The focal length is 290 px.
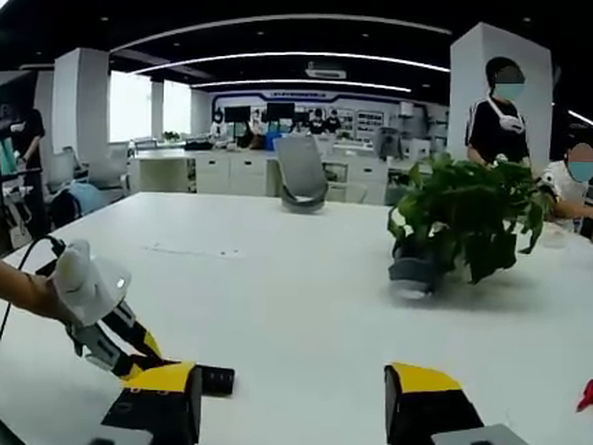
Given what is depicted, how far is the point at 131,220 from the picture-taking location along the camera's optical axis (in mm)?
912

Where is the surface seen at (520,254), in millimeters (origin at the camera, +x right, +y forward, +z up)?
(731, 738, -95)

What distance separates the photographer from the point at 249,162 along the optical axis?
9.045 feet

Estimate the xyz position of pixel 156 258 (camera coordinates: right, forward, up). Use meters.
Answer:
(-0.340, 0.644, -0.085)

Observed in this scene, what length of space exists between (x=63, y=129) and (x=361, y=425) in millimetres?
4959

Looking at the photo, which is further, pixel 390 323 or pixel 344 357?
pixel 390 323

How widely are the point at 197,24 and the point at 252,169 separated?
8.459ft

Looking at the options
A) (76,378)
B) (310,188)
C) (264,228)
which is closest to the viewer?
(76,378)

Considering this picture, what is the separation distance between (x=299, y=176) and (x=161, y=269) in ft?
3.930

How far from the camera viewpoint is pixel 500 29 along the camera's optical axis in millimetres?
1737

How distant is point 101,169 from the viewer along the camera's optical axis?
220.2 cm

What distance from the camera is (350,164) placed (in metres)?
2.641

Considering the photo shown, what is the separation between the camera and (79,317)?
0.206 m

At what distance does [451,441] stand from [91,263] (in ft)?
0.905

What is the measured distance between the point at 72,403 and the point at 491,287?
2.686 ft

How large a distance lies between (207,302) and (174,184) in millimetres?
3152

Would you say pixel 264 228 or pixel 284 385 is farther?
pixel 264 228

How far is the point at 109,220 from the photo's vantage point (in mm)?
900

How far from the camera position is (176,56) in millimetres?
4363

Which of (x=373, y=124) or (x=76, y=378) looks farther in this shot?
(x=373, y=124)

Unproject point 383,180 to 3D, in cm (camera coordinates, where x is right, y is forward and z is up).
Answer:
(80.1, 260.0, 39.4)

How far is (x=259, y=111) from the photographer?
16.593ft

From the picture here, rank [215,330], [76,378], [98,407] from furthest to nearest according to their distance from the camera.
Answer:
[215,330], [76,378], [98,407]
